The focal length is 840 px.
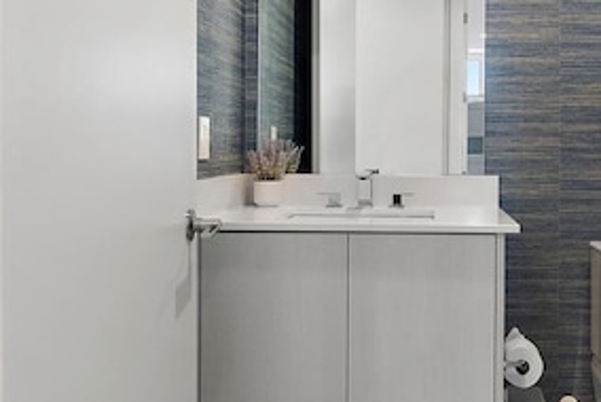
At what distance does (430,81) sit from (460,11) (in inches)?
9.7

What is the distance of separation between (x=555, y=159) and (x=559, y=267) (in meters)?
0.35

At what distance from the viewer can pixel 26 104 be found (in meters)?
0.97

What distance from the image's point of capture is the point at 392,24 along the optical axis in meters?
2.65

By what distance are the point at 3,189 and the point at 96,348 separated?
34 centimetres

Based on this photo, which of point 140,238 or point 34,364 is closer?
point 34,364

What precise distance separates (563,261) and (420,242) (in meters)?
0.84

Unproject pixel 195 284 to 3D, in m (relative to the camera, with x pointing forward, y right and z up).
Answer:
(1.75, -0.20, -0.17)

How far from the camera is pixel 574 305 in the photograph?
2.63 meters

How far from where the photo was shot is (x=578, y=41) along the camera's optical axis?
8.45ft

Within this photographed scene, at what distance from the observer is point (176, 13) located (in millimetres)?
1519

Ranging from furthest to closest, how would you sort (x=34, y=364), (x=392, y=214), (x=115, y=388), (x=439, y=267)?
(x=392, y=214)
(x=439, y=267)
(x=115, y=388)
(x=34, y=364)

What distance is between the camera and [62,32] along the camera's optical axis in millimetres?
1048

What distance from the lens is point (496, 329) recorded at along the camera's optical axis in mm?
1993

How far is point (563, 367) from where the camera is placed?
265 centimetres

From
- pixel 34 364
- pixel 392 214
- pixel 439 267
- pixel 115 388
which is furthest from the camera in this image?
pixel 392 214

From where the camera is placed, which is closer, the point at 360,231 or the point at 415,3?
the point at 360,231

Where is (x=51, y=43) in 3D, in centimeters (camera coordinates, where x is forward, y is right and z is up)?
(102, -29, 19)

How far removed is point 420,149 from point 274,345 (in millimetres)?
905

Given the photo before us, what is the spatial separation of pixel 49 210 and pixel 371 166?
1.74 m

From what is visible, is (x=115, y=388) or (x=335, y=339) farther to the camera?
(x=335, y=339)

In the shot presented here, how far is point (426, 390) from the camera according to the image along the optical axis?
2040 millimetres

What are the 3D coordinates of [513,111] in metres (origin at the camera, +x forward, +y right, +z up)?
(2.63, 0.69, 0.29)
